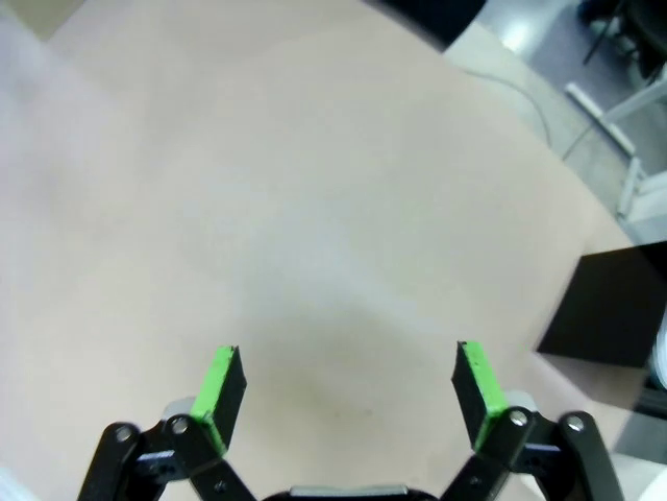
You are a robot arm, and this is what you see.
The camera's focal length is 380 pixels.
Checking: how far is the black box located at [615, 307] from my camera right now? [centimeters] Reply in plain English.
From where the picture was taken, the black box located at [615, 307] is about 24.5 centimeters away.
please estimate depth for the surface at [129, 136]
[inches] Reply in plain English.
The surface at [129, 136] lies at roughly 11.1 inches from the camera.
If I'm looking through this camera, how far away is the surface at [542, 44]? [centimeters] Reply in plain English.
The surface at [542, 44] sits 141.0 centimeters from the camera.
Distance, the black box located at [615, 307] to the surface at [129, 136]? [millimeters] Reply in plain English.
A string stretched from the black box located at [615, 307] to the surface at [129, 136] would measure 428 millimeters.
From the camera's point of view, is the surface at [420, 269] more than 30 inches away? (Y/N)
N
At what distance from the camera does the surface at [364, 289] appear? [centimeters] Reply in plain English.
The surface at [364, 289] sits 29.7 centimeters from the camera.
